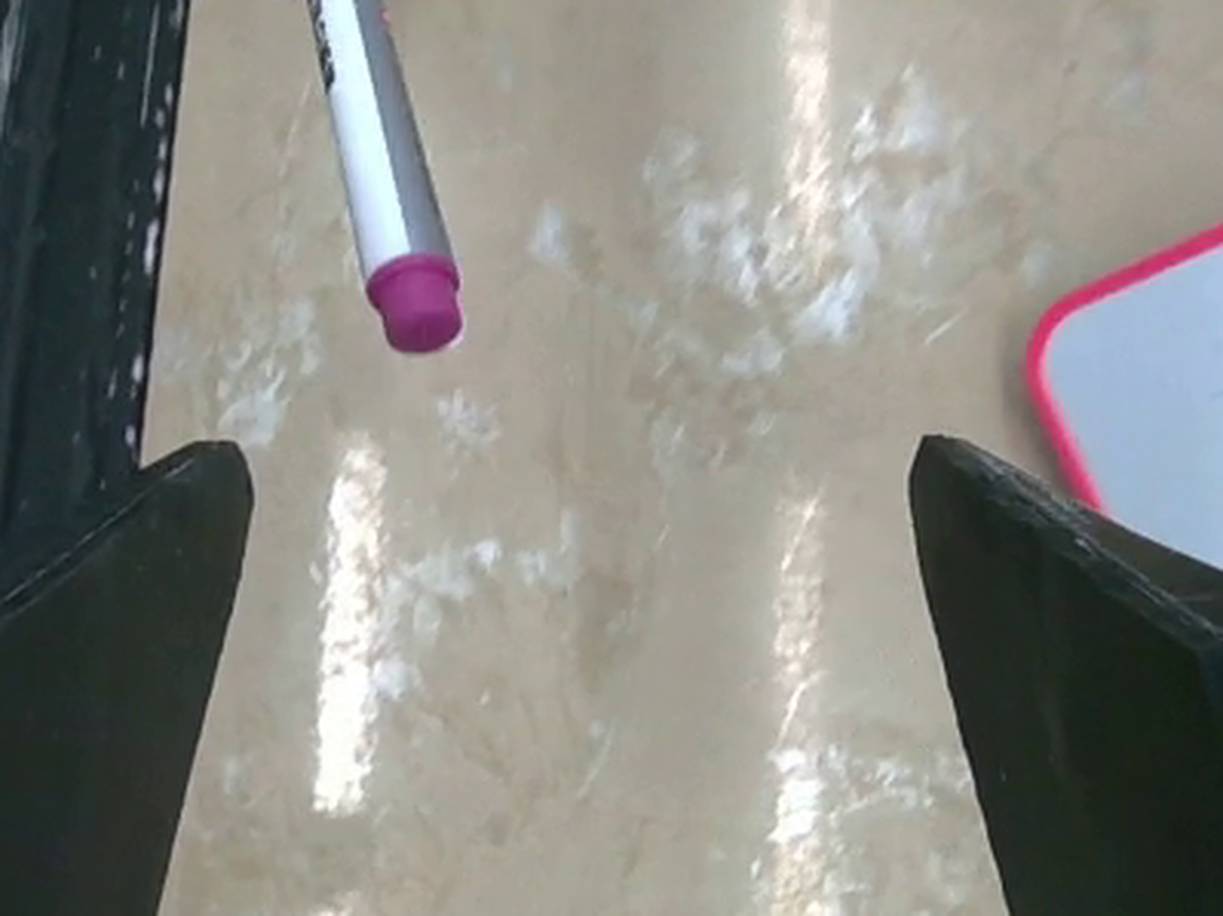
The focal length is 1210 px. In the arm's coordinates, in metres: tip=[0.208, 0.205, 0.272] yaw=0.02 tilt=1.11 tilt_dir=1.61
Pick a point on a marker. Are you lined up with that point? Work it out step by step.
Marker: pixel (393, 203)
Going straight down, the gripper lands at: (607, 553)
Gap right in the picture ≈ -0.021 m
Gap up in the picture ≈ 0.029 m
Picture right, in the arm's axes = (cos(yaw), sin(yaw)) = (cos(0.02), sin(0.02)) = (1.000, 0.020)
Picture up, in the arm's axes = (-sin(yaw), cos(yaw)) = (-0.020, 1.000)
Move = gap right * picture right + gap up * picture up = -0.021 * (1.000, 0.020) + 0.029 * (-0.020, 1.000) = (-0.022, 0.029) m
Target = tip + move = (0.208, 0.205) + (-0.022, 0.029) = (0.186, 0.234) m
Length of the move = sqrt((-0.022)^2 + 0.029^2) = 0.036 m
Lined up (within 0.02 m)? 0.036 >= 0.02, so no
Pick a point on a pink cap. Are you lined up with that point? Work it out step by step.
Pink cap: pixel (415, 289)
Going straight down, the gripper lands at: (607, 553)
Gap right in the picture ≈ -0.018 m
Gap up in the picture ≈ 0.018 m
Picture right, in the arm's axes = (cos(yaw), sin(yaw)) = (cos(0.02), sin(0.02)) = (1.000, 0.020)
Picture up, in the arm's axes = (-sin(yaw), cos(yaw)) = (-0.020, 1.000)
Move = gap right * picture right + gap up * picture up = -0.018 * (1.000, 0.020) + 0.018 * (-0.020, 1.000) = (-0.018, 0.018) m
Target = tip + move = (0.208, 0.205) + (-0.018, 0.018) = (0.190, 0.223) m
Length of the move = sqrt((-0.018)^2 + 0.018^2) = 0.025 m
Lined up (within 0.02 m)? 0.025 >= 0.02, so no
